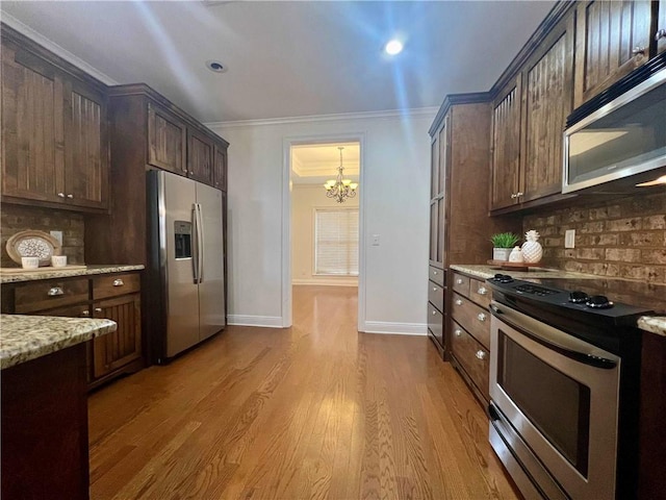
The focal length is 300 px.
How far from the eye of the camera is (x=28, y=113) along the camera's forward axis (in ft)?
6.48

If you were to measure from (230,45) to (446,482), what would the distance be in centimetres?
314

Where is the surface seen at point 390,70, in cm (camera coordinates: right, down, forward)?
(52, -162, 266)

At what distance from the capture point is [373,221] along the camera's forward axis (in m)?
3.59

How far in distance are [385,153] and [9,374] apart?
3523 mm

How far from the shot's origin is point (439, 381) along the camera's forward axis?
2.32m

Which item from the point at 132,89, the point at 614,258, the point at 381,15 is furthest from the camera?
the point at 132,89

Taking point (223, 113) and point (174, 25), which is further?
point (223, 113)

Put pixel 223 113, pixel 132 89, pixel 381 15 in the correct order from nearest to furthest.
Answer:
pixel 381 15, pixel 132 89, pixel 223 113

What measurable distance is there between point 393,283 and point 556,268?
66.4 inches

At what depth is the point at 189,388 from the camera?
2.21 m

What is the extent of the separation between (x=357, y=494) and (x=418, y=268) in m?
2.56

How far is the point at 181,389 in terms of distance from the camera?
2193mm

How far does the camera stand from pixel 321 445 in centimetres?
158

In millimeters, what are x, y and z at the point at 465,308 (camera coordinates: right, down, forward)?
(1019, 452, 2268)

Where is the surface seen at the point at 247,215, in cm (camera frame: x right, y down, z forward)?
(-111, -45, 382)

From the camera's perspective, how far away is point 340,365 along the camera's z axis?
261 cm

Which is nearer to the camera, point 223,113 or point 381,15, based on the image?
point 381,15

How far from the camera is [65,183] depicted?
221 centimetres

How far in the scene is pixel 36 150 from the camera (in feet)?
6.67

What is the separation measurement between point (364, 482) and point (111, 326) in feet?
4.13

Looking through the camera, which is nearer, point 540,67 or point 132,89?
point 540,67

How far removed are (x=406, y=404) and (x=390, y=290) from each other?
1695 mm
